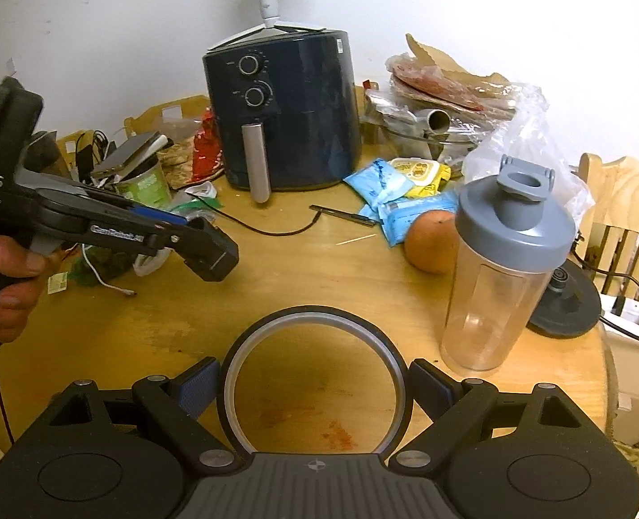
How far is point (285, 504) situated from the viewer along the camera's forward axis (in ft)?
0.14

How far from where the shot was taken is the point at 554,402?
0.07 meters

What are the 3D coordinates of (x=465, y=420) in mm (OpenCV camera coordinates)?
(35, 38, 68)

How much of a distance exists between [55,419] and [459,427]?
10.0 centimetres

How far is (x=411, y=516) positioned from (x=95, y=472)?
56 millimetres

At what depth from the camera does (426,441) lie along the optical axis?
60 mm

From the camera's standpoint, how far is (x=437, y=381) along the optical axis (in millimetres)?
108

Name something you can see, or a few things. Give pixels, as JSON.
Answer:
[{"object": "large thin ring", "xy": [315, 373]}, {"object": "dark air fryer", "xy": [284, 114]}, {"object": "apple", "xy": [431, 247]}, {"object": "clear shaker bottle", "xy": [498, 275]}]

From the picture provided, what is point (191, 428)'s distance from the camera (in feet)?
0.21

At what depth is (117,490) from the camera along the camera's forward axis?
0.127ft

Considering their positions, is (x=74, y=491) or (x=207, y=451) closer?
(x=74, y=491)

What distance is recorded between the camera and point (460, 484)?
0.143 feet

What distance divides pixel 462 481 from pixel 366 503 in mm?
17

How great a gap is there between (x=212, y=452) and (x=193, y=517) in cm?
1.9

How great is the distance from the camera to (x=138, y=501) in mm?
38

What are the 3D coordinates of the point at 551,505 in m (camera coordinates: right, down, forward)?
(0.041, 0.041, 0.035)
